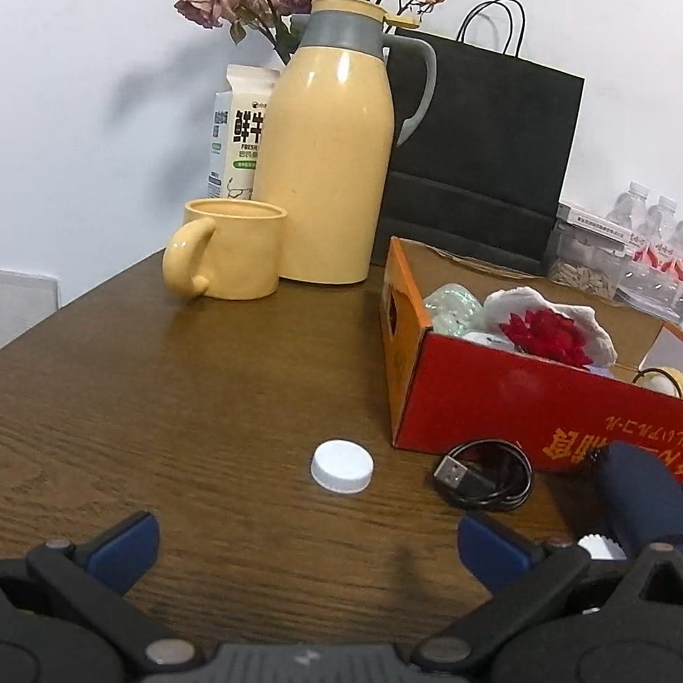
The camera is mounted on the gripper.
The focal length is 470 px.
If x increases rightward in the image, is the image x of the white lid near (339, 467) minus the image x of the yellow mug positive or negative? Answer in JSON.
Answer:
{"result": "positive"}
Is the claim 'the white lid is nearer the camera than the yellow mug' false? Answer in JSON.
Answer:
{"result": "no"}
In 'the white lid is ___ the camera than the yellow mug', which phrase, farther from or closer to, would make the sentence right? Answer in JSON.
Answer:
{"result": "closer to"}
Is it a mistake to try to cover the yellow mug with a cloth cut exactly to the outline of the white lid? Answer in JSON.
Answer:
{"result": "yes"}
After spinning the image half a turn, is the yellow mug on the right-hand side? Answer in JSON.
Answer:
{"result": "yes"}
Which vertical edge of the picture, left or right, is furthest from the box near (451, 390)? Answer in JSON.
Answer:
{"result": "left"}
